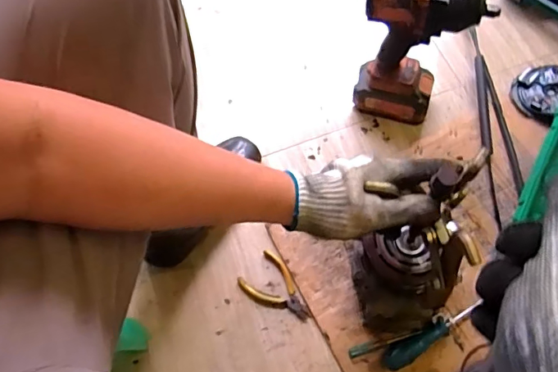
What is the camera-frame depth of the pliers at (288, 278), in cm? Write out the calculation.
Edge pixels: (264, 250), (305, 320)
Physical size across the line of sight ≈ 12.2 cm
Apparent size = sqrt((305 - 264)^2 + (320 - 250)^2) = 81 px
Focal length ≈ 470 px
Depth = focal length * physical size / apparent size = 470 * 12.2 / 81 = 70.8 cm
